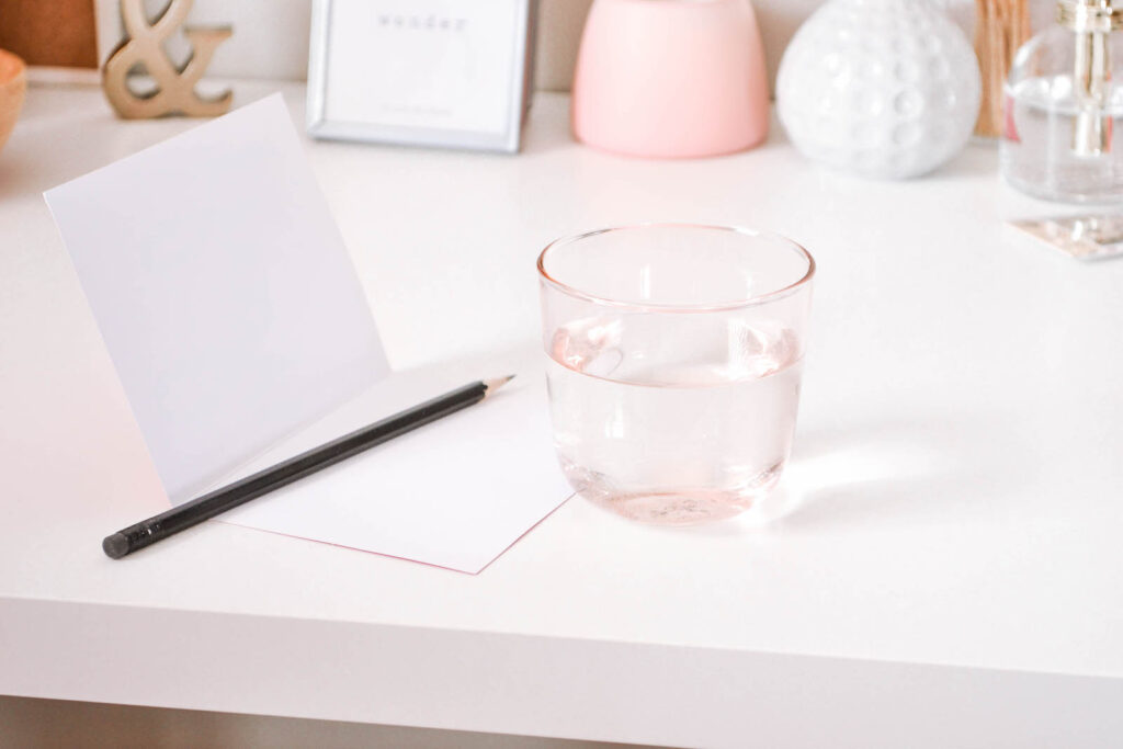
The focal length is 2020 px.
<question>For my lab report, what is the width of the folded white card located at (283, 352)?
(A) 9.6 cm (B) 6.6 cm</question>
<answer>(A) 9.6 cm</answer>
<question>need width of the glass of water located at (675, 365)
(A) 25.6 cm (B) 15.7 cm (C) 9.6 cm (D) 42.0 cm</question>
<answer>(C) 9.6 cm</answer>
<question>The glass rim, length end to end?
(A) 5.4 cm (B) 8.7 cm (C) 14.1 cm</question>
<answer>(B) 8.7 cm</answer>
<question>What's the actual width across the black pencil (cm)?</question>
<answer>0.7 cm</answer>
